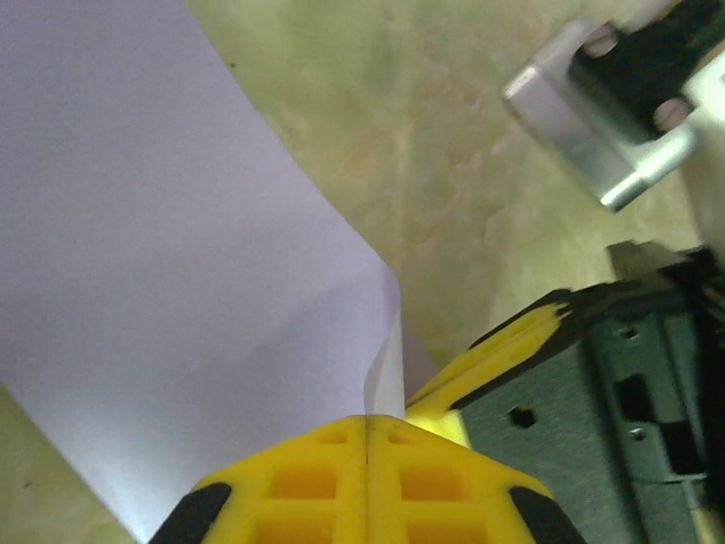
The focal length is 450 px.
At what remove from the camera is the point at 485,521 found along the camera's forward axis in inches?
2.26

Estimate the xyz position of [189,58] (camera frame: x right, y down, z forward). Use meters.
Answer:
(-0.055, -0.068, 0.142)

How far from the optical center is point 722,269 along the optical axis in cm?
11.2

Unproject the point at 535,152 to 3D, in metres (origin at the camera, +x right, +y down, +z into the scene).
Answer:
(0.094, -0.065, 0.241)

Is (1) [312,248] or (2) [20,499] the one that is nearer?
(2) [20,499]

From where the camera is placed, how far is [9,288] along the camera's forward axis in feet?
0.33

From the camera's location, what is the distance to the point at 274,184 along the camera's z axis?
147 millimetres

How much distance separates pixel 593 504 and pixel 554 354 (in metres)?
0.04

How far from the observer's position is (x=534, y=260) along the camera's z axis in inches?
8.46

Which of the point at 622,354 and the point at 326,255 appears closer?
the point at 622,354

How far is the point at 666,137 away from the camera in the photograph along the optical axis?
9.2cm

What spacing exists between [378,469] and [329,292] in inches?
3.31

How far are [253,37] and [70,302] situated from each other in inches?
4.26

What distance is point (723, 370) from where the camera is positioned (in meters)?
0.09

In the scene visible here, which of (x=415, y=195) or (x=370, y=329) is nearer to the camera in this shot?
(x=370, y=329)

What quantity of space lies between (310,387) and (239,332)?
0.03 meters

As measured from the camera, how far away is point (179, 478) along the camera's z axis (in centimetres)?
11.1

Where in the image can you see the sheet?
[169,285]
